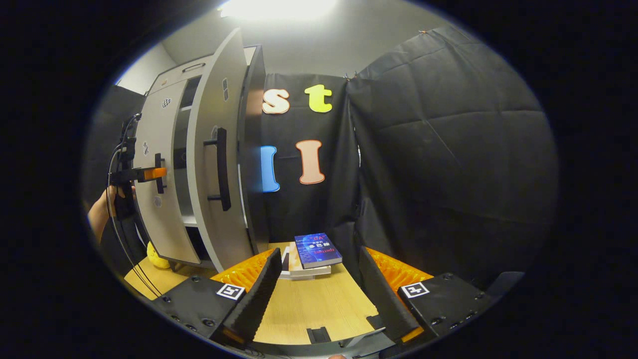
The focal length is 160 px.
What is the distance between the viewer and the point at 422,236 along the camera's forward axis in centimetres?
60.4

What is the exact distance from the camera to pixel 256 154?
0.627 m

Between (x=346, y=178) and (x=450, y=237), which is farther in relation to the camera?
(x=346, y=178)

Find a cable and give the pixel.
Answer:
(120, 235)

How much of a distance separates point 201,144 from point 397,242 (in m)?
0.953

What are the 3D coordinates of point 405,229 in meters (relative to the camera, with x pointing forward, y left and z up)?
(0.712, -0.438, -0.268)

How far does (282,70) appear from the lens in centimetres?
96.5

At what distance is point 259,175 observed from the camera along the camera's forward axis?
0.686 meters

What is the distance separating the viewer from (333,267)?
0.650m

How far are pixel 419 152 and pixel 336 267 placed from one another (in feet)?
2.217

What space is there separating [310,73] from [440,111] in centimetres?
107.3

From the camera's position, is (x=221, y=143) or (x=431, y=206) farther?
(x=431, y=206)

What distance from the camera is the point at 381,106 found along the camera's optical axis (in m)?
0.727

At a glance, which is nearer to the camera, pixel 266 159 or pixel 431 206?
pixel 431 206

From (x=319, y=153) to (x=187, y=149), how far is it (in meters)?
0.923

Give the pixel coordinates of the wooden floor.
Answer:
(309, 309)

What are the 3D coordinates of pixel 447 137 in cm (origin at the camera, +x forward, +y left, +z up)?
(41.4, -44.9, 18.1)

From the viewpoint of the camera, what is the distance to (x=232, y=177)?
363 mm

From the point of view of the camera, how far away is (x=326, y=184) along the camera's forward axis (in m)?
1.087
